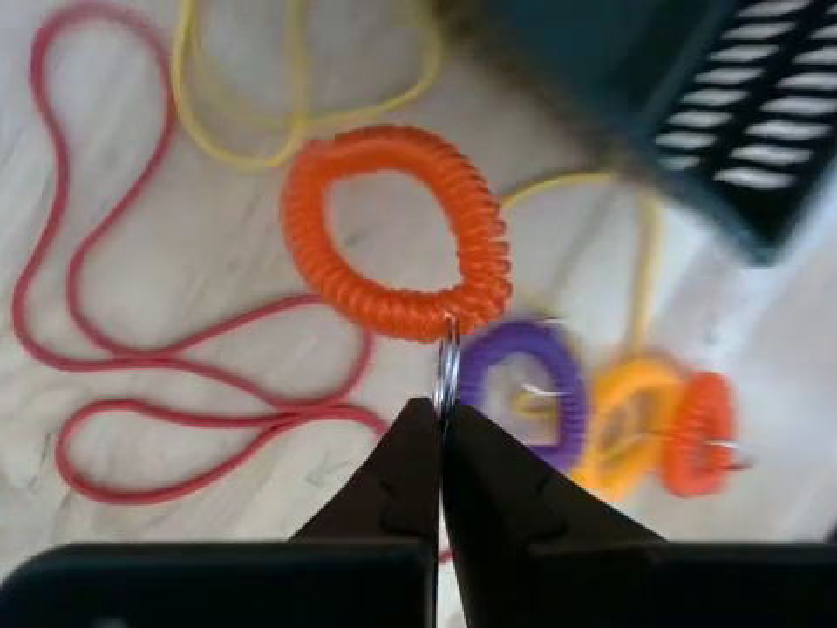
Question: Which fits the blank to make this false, closer to or farther from: 'the purple coil at (518, 337) is ___ the camera than the orange coil at (401, 313)'?
Answer: Closer to.

Question: Does the orange coil at (401, 313) miss out on being the more distant of it and the purple coil at (518, 337) from the lens?
Answer: Yes.

